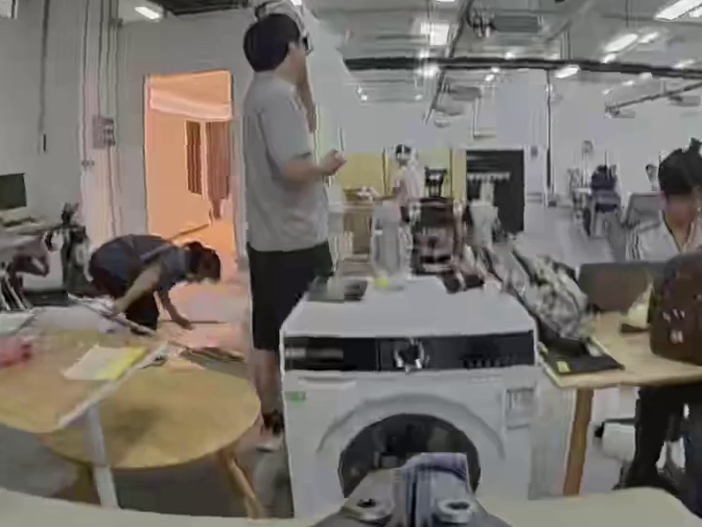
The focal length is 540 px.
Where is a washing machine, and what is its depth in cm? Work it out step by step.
Location: (411, 376)
Endpoints: (284, 400), (541, 379)
Size in the image = √((541 - 284)² + (400 - 379)²) = 258 px
Actual size ≈ 59.2 cm
Distance = focal length · actual size / size in the image = 540 · 59.2 / 258 = 123.9 cm
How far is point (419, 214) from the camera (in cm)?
244.3
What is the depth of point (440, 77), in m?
7.819
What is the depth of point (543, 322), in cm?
135.8
